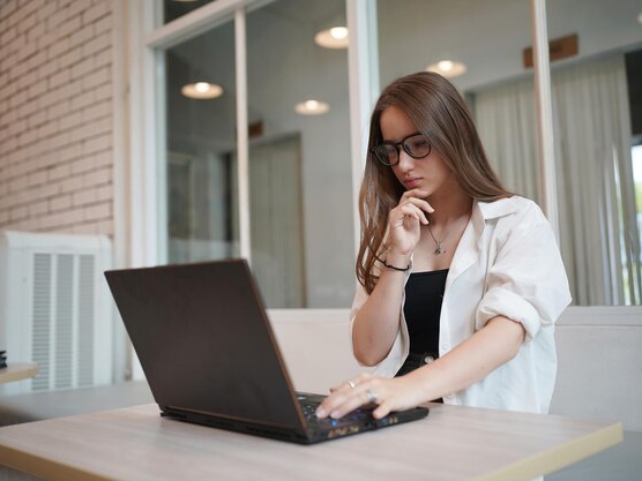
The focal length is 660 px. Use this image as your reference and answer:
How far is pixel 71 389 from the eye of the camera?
3309 mm

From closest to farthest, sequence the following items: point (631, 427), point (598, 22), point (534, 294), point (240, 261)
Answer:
point (240, 261) → point (534, 294) → point (631, 427) → point (598, 22)

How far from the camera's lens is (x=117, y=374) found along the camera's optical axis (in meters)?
3.74

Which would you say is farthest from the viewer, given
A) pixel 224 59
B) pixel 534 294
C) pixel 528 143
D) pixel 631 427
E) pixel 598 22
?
pixel 528 143

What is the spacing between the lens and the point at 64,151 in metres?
4.17

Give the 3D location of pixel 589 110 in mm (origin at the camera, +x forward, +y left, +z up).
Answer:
(3679, -1500, 729)

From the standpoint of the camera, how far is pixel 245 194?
3429 millimetres

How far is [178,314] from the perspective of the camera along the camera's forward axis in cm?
92

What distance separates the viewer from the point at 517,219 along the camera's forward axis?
1.35 meters

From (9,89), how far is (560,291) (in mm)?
4526

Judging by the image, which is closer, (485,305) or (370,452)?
(370,452)

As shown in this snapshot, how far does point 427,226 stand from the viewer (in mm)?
1639

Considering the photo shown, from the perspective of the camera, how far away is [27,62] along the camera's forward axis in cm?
455

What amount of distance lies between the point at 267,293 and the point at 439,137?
2.10 meters

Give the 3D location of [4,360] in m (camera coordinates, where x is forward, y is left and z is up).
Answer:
(2.12, 1.01, -0.38)

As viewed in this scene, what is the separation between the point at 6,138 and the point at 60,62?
900 mm

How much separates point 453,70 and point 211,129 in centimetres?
173

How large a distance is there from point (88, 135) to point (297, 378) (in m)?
2.09

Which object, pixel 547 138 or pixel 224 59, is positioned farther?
pixel 224 59

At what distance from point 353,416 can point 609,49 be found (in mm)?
2749

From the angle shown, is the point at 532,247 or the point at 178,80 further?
the point at 178,80

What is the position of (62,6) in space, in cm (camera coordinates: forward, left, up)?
(423, 163, 148)

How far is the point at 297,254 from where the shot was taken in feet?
11.3
